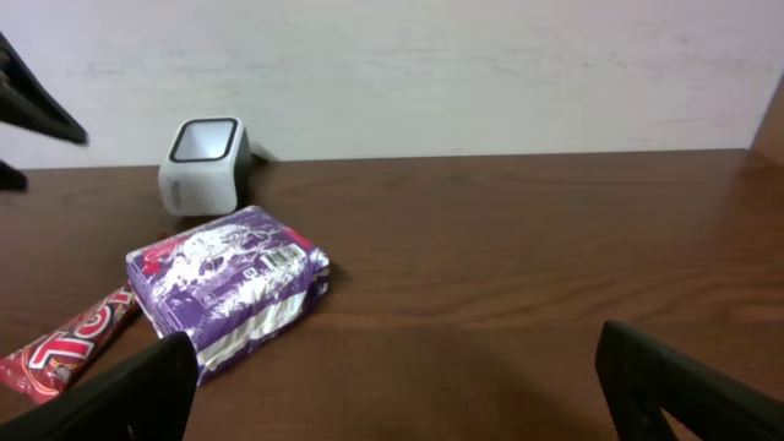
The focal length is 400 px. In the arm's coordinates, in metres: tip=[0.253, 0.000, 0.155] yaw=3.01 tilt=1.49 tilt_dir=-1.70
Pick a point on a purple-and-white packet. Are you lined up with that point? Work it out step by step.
Purple-and-white packet: pixel (227, 281)
Spot straight below the gripper: below the image
Error right in the image ≈ -0.119 m
Error up in the image ≈ 0.156 m
Image right, in the arm's axes = (cos(yaw), sin(yaw)) = (cos(3.01), sin(3.01)) = (-0.991, 0.131)
Image up, in the arm's axes = (-sin(yaw), cos(yaw)) = (-0.131, -0.991)
Move = error right * image right + error up * image up = -0.119 * (-0.991, 0.131) + 0.156 * (-0.131, -0.991) = (0.097, -0.170) m
New position = tip + move = (0.253, 0.000) + (0.097, -0.170) = (0.350, -0.170) m
Length of the move = sqrt(0.097^2 + (-0.170)^2) = 0.196 m
Lined up (within 0.02 m)? 0.196 >= 0.02, so no
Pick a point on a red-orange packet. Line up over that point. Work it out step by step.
Red-orange packet: pixel (42, 368)
Spot straight below the gripper: below the image
Error right in the image ≈ -0.241 m
Error up in the image ≈ 0.115 m
Image right, in the arm's axes = (cos(yaw), sin(yaw)) = (cos(3.01), sin(3.01)) = (-0.991, 0.131)
Image up, in the arm's axes = (-sin(yaw), cos(yaw)) = (-0.131, -0.991)
Move = error right * image right + error up * image up = -0.241 * (-0.991, 0.131) + 0.115 * (-0.131, -0.991) = (0.224, -0.146) m
New position = tip + move = (0.253, 0.000) + (0.224, -0.146) = (0.477, -0.146) m
Length of the move = sqrt(0.224^2 + (-0.146)^2) = 0.267 m
Lined up before moving (within 0.02 m)? 0.267 >= 0.02, so no
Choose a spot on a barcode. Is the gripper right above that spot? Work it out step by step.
Barcode: pixel (282, 256)
Spot straight below the gripper: below the image
Error right in the image ≈ -0.087 m
Error up in the image ≈ 0.186 m
Image right, in the arm's axes = (cos(yaw), sin(yaw)) = (cos(3.01), sin(3.01)) = (-0.991, 0.131)
Image up, in the arm's axes = (-sin(yaw), cos(yaw)) = (-0.131, -0.991)
Move = error right * image right + error up * image up = -0.087 * (-0.991, 0.131) + 0.186 * (-0.131, -0.991) = (0.062, -0.196) m
New position = tip + move = (0.253, 0.000) + (0.062, -0.196) = (0.315, -0.196) m
Length of the move = sqrt(0.062^2 + (-0.196)^2) = 0.206 m
Lined up (within 0.02 m)? 0.206 >= 0.02, so no
